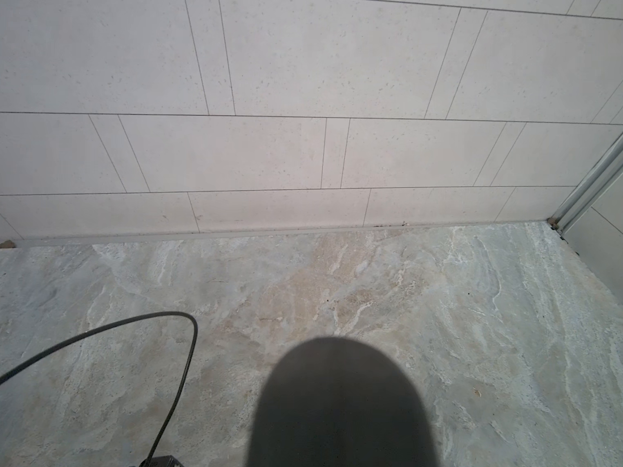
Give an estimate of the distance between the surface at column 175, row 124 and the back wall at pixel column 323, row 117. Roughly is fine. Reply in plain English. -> The distance separating the surface at column 175, row 124 and the back wall at pixel column 323, row 117 is roughly 0.22 m.
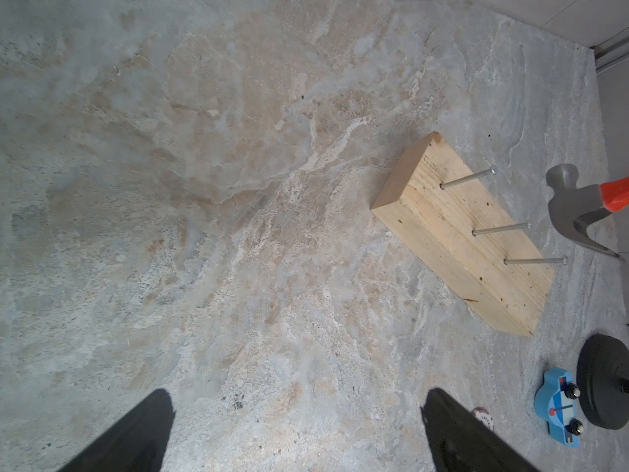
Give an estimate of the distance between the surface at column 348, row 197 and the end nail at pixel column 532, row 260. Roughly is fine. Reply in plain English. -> The distance separating the surface at column 348, row 197 and the end nail at pixel column 532, row 260 is roughly 0.20 m.
